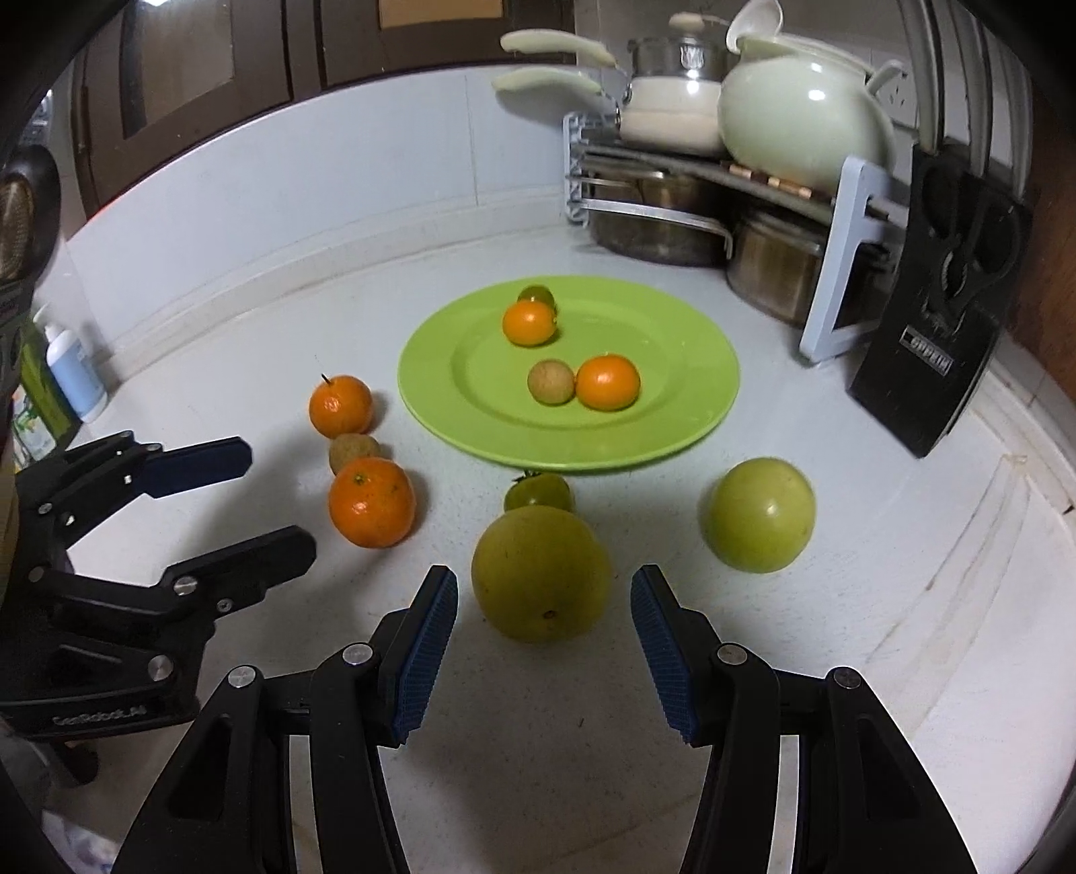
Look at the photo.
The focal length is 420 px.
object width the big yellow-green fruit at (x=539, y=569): 4.7 cm.
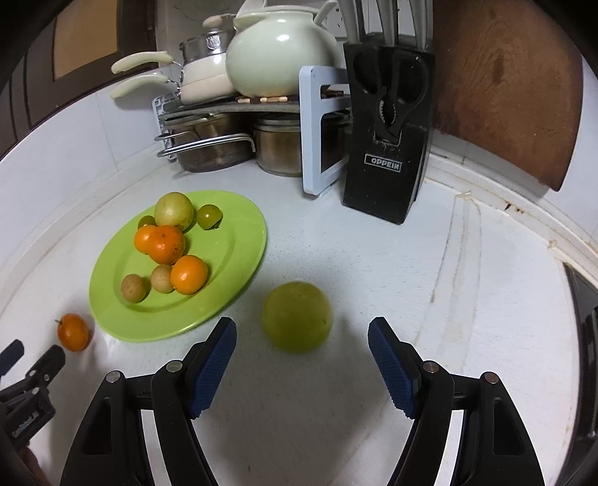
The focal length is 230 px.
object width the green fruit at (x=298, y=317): 4.6 cm.
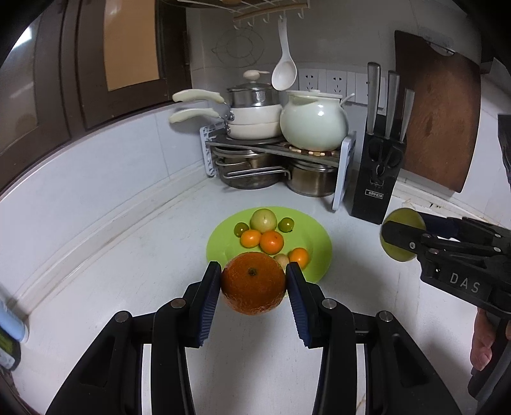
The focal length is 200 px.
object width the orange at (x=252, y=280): 3.6 cm.
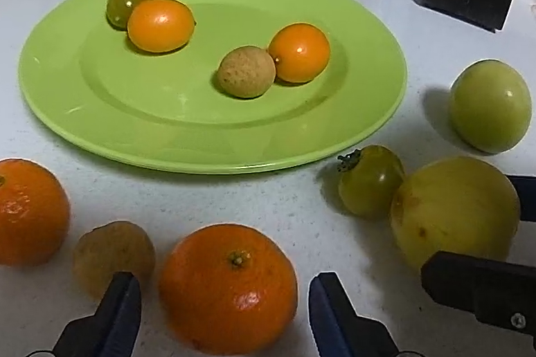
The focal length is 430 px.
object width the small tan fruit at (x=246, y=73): 2.8 cm.
